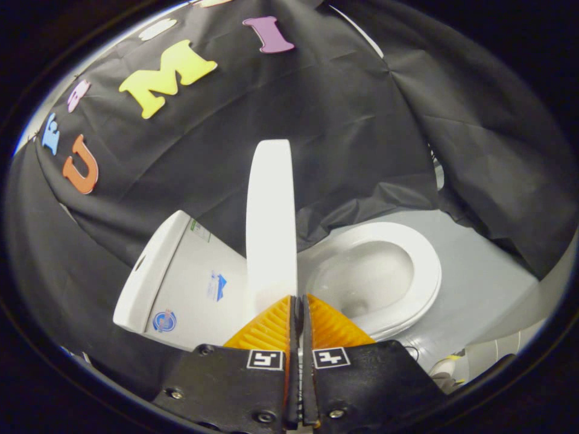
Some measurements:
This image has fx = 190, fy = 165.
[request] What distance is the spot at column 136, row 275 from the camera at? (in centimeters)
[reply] Close to 27.1 centimeters.
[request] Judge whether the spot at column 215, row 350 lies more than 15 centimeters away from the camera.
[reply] no
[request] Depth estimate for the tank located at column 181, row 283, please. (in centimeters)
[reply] 32.7 centimeters, roughly.
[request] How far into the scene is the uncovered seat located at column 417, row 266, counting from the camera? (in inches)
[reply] 13.4 inches, roughly.
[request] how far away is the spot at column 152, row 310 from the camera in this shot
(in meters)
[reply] Roughly 0.228 meters.
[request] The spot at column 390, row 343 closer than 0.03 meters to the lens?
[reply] no
